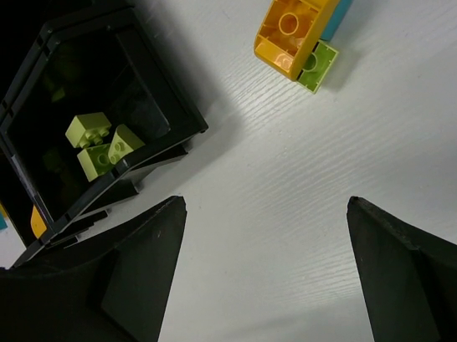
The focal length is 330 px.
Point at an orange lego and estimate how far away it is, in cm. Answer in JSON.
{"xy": [304, 4], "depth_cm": 19.1}
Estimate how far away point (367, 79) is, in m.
0.221
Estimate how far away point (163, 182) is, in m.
0.336
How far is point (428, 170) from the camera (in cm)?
21.5
